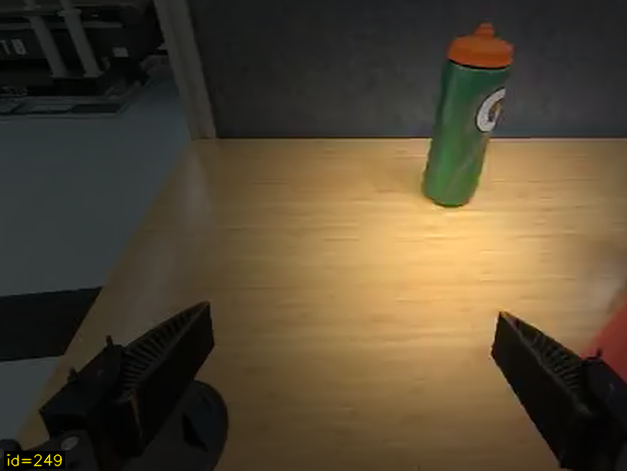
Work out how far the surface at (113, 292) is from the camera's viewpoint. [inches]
Roughly 15.5 inches from the viewpoint.
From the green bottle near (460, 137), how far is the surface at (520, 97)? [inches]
Best guess: 12.8 inches.
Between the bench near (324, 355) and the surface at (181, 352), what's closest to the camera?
Closer: the surface at (181, 352)
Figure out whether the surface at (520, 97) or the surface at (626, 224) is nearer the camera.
Should be the surface at (626, 224).
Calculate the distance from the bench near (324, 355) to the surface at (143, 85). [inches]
That's roughly 127.6 inches.
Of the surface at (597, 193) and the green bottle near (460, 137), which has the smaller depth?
Pretty sure it's the green bottle near (460, 137).
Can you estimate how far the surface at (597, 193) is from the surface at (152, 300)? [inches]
About 24.6 inches apart.
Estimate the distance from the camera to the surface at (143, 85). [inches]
Roughly 117.0 inches.
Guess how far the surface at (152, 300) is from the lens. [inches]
Depth: 15.1 inches.
